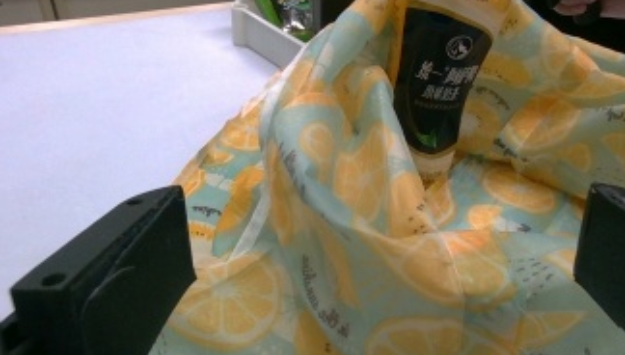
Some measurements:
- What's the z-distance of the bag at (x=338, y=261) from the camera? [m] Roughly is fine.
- I'd estimate 0.12 meters.
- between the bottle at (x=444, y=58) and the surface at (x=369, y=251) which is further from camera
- The bottle at (x=444, y=58) lies farther out.
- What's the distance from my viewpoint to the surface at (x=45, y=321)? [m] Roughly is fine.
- 0.06 meters, roughly.
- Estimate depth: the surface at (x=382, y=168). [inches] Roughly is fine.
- That's 6 inches.
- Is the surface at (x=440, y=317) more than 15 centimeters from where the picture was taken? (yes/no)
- No.
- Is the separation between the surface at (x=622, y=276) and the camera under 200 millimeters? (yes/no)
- Yes.
